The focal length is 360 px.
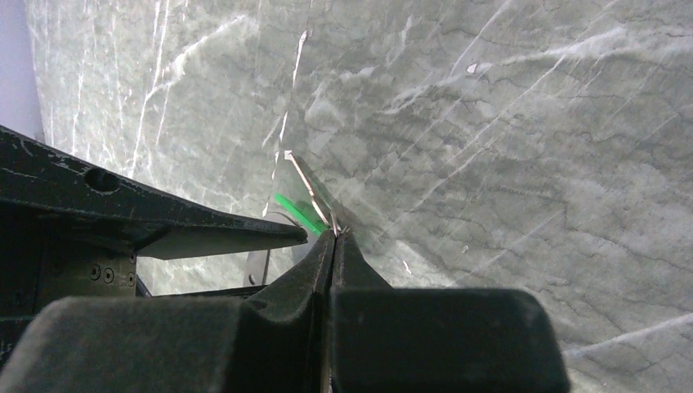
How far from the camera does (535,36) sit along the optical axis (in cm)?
10.9

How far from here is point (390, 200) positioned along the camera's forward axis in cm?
15.7

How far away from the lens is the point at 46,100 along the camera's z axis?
483mm

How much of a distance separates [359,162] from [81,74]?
37.6 centimetres

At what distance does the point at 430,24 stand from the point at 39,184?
132 millimetres

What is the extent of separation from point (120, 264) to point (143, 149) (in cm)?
20.1

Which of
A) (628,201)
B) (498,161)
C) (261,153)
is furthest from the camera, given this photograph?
(261,153)

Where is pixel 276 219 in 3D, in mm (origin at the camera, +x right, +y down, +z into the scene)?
(-45, 15, 211)

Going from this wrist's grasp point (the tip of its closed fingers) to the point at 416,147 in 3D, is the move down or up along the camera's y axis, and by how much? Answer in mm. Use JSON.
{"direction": "up", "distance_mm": 38}

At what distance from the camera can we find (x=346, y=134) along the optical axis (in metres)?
0.164

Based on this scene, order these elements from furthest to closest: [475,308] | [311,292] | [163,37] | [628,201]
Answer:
[163,37] → [628,201] → [311,292] → [475,308]

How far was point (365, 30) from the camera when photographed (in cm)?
14.6

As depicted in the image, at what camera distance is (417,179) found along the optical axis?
0.146 meters

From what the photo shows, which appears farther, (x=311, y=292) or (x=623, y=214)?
(x=623, y=214)

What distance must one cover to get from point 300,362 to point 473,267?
0.328 ft

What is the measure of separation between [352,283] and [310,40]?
124mm

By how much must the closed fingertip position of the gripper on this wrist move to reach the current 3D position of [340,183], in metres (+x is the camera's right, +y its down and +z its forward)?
(0.000, -0.024, 0.024)

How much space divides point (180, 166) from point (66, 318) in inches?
10.54

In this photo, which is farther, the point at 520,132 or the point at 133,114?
the point at 133,114

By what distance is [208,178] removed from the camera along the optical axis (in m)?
0.252

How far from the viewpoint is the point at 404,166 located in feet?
0.486

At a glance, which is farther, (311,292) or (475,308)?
(311,292)

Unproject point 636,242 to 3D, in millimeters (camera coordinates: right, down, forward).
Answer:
(84, 14, 104)

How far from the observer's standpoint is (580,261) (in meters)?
0.114

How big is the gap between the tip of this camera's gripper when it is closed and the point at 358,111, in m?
0.056

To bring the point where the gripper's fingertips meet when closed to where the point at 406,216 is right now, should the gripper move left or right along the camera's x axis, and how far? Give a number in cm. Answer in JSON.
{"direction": "right", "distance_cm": 2.9}

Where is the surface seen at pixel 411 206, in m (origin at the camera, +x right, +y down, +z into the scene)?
(0.025, 0.005, 0.151)
